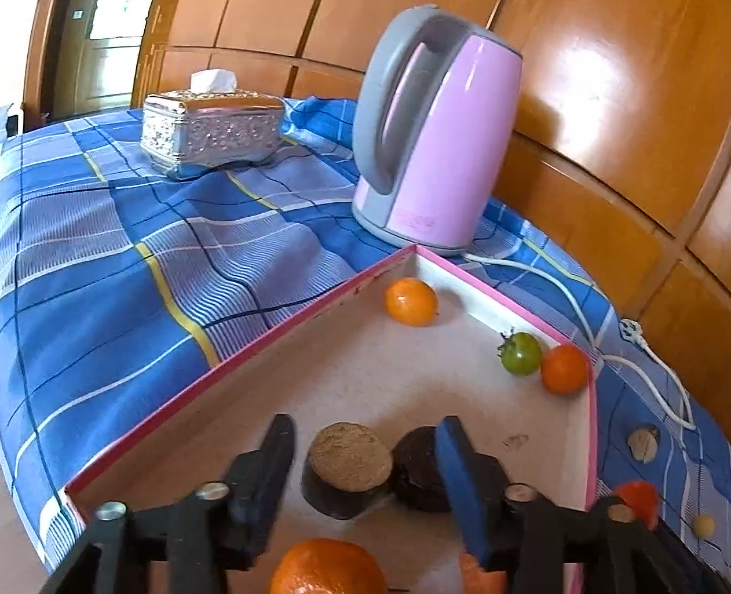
### Can you tell how far point (x=205, y=56) is from the camera?
(A) 2.057 metres
(B) 0.787 metres
(C) 0.487 metres
(D) 1.272 metres
(B) 0.787 metres

### Okay, point (x=351, y=51) versus point (x=360, y=507): which one's closer to the camera?
(A) point (x=351, y=51)
(B) point (x=360, y=507)
(B) point (x=360, y=507)

### Depth-wise, which is further back, point (x=108, y=84) or point (x=222, y=447)?
(A) point (x=108, y=84)
(B) point (x=222, y=447)
(A) point (x=108, y=84)

